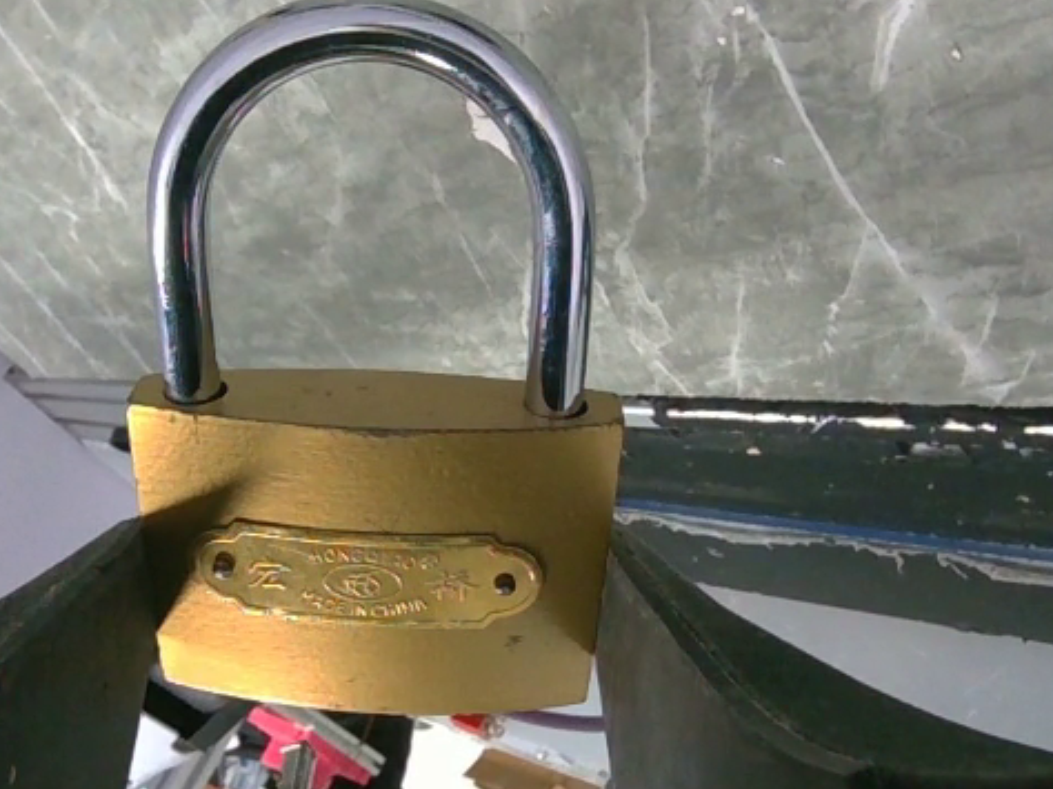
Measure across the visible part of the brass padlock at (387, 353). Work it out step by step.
True span ≈ 5.5 cm
Edges: (162, 334), (583, 371)
Apparent span = sqrt((583 - 162)^2 + (371 - 334)^2) = 423 px
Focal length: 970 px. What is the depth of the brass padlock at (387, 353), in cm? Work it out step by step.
Distance = focal length * true span / apparent span = 970 * 5.5 / 423 = 12.6 cm
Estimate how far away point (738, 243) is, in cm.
24.8
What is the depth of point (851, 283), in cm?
24.0
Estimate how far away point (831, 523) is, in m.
0.334
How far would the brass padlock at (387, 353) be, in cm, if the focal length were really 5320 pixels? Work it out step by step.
Distance = focal length * true span / apparent span = 5320 * 5.5 / 423 = 69.2 cm
